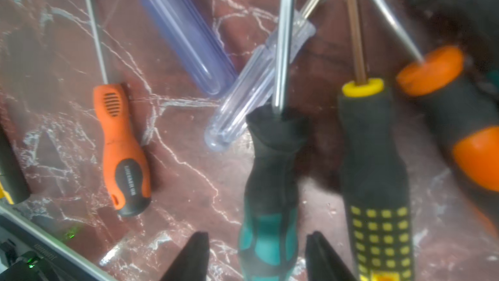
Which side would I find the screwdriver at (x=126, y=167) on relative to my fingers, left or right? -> left
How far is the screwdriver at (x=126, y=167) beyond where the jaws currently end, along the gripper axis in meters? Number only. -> 0.049
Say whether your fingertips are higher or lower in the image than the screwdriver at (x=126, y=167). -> lower
